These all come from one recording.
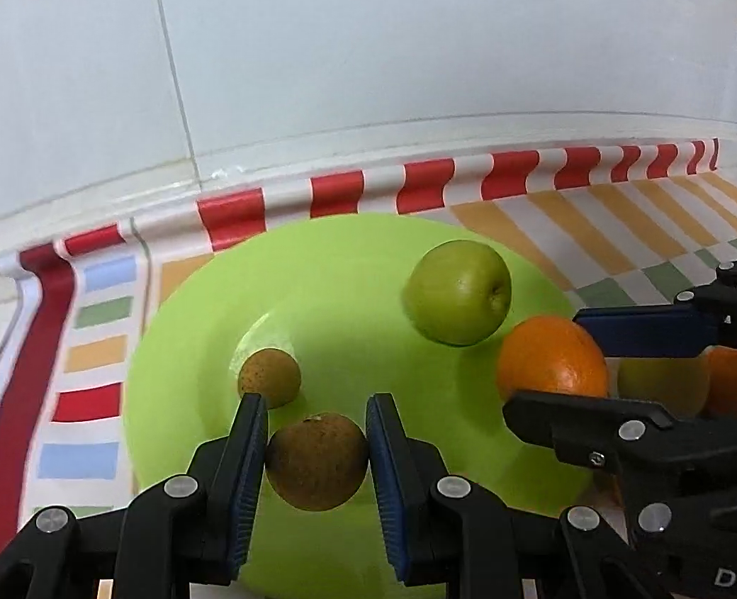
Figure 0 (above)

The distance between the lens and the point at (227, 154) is 27 cm.
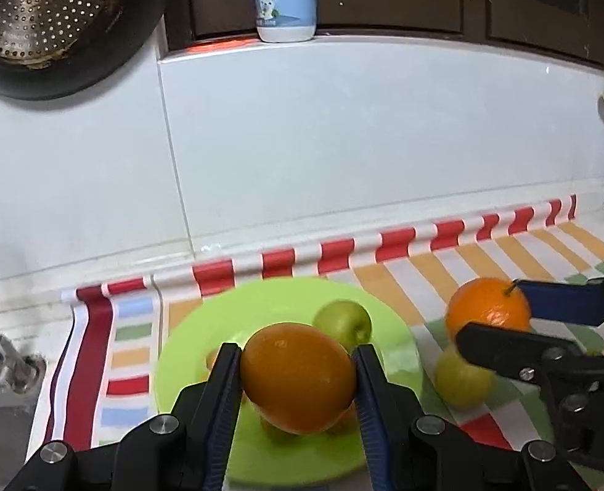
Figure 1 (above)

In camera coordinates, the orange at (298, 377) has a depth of 10 cm.
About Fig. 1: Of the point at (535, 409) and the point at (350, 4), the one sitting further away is the point at (350, 4).
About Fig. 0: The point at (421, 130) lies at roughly 30 cm from the camera.
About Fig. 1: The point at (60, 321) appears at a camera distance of 37 cm.
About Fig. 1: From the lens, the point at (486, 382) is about 24 cm away.
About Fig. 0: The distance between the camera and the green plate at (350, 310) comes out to 23 cm.
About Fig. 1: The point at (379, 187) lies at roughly 42 cm from the camera.
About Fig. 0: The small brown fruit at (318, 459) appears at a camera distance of 10 cm.
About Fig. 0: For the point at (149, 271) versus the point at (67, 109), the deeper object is the point at (149, 271).
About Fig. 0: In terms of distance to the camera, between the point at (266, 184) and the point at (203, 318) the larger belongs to the point at (266, 184).
